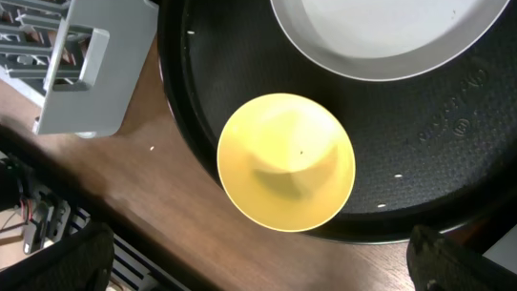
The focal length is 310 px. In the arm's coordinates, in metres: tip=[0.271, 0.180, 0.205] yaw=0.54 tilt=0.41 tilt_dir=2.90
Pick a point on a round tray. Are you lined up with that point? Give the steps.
Round tray: pixel (455, 130)
Where the gripper would land: (324, 133)
Gap right in the image ≈ 0.109 m
Gap up in the image ≈ 0.008 m
Image right, in the arm's axes = (cos(yaw), sin(yaw)) = (cos(0.54), sin(0.54)) = (0.858, 0.514)
Image up, in the arm's axes = (-sin(yaw), cos(yaw)) = (-0.514, 0.858)
Move = gap right * image right + gap up * image up = 0.109 * (0.858, 0.514) + 0.008 * (-0.514, 0.858) = (0.089, 0.063) m
Target = tip + move = (0.271, 0.180) + (0.089, 0.063) = (0.360, 0.243) m
Distance to move = sqrt(0.089^2 + 0.063^2) = 0.109 m
Lined up (within 0.02 m)? 0.109 >= 0.02, so no
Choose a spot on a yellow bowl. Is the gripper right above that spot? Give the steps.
Yellow bowl: pixel (285, 155)
Where the gripper would land: (324, 133)
Gap right in the image ≈ -0.038 m
Gap up in the image ≈ -0.024 m
Image right, in the arm's axes = (cos(yaw), sin(yaw)) = (cos(0.54), sin(0.54)) = (0.858, 0.514)
Image up, in the arm's axes = (-sin(yaw), cos(yaw)) = (-0.514, 0.858)
Move = gap right * image right + gap up * image up = -0.038 * (0.858, 0.514) + (-0.024) * (-0.514, 0.858) = (-0.020, -0.040) m
Target = tip + move = (0.271, 0.180) + (-0.020, -0.040) = (0.251, 0.140) m
Distance to move = sqrt((-0.020)^2 + (-0.040)^2) = 0.045 m
Lined up (within 0.02 m)? 0.045 >= 0.02, so no
